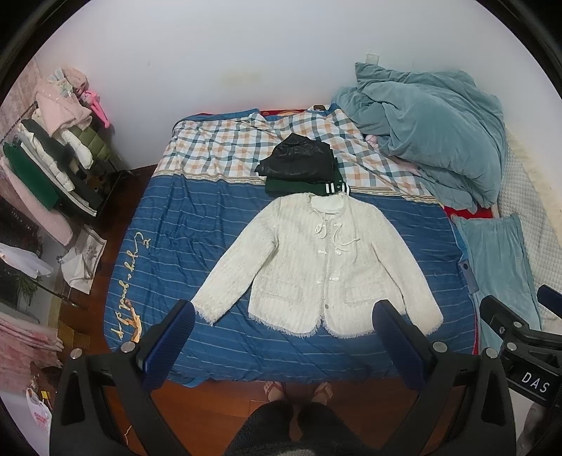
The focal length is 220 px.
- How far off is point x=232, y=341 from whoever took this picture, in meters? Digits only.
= 0.572
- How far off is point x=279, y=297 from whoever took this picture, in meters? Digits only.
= 0.630
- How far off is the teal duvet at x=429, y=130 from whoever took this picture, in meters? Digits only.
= 0.608
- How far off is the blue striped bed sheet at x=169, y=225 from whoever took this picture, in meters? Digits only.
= 0.787
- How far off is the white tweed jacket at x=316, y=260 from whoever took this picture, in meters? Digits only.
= 0.688
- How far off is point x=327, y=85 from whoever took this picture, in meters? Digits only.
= 1.004
